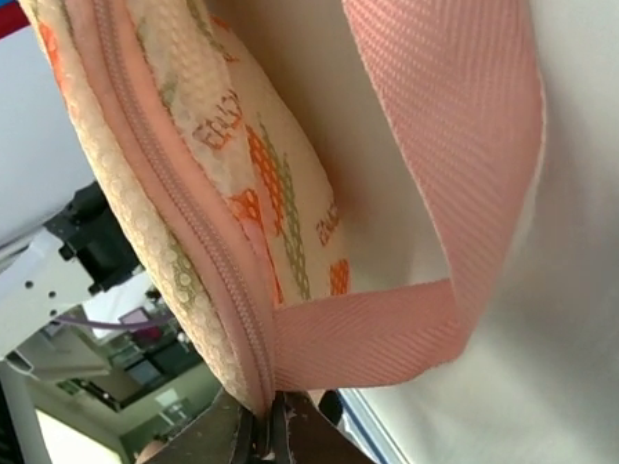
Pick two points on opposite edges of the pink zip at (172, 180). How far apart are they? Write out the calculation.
Actual size ≈ 1.1 cm
Endpoints: (147, 193), (199, 168)
Size in pixels = √((199 - 147)² + (193 - 168)²) = 58 px
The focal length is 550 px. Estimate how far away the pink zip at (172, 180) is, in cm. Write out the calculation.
Distance = focal length · actual size / size in pixels = 550 · 1.1 / 58 = 10.4 cm
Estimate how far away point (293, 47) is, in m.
0.145
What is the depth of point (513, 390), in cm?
14.3
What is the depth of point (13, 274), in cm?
48.5
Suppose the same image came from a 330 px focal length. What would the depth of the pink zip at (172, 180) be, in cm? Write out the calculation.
Distance = focal length · actual size / size in pixels = 330 · 1.1 / 58 = 6.3 cm
